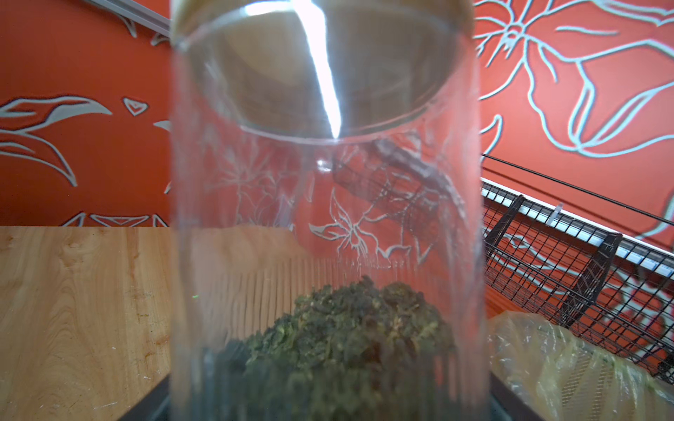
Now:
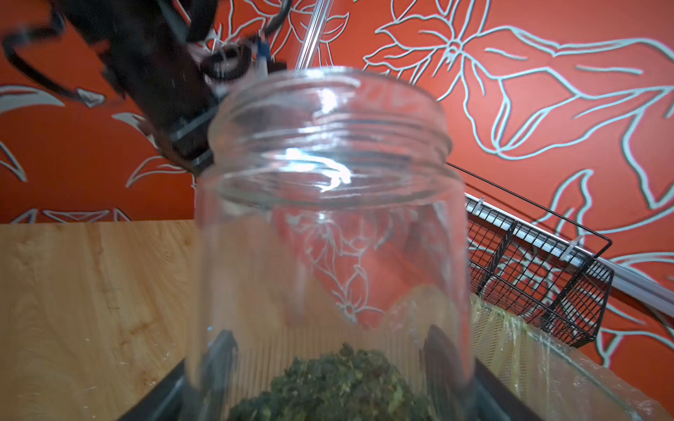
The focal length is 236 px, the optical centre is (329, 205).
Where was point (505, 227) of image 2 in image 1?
[595, 242]
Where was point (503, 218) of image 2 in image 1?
[591, 230]
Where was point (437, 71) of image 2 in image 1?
[492, 60]
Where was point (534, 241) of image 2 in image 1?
[642, 261]
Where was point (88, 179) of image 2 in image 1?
[131, 185]
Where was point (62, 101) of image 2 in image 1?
[110, 110]
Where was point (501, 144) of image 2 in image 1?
[583, 139]
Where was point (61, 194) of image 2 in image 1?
[106, 199]
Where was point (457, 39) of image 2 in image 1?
[518, 21]
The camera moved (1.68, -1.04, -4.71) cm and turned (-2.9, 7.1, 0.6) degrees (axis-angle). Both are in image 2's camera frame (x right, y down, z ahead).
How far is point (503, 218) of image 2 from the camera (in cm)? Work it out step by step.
Match in image 1: (591, 230)
Lens distortion: small
With the camera's turn undone = (591, 230) rotated by (2.9, -7.1, -0.6) degrees = (533, 214)
Disparity in x = 533 - 503 = 30 px
Pixels from centre = 533 - 329 = 204 px
Depth = (focal length × move right - pixels from centre × move ahead) / disparity = (236 × 1.68 - 204 × (-4.71)) / 30 = (396.48 - (-960.84)) / 30 = 1357.32 / 30 = 45.2 cm
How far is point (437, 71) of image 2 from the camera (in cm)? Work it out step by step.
Match in image 1: (492, 60)
Lens distortion: small, but non-square pixels can throw off triangulation
Estimated depth ≈ 54.2 cm
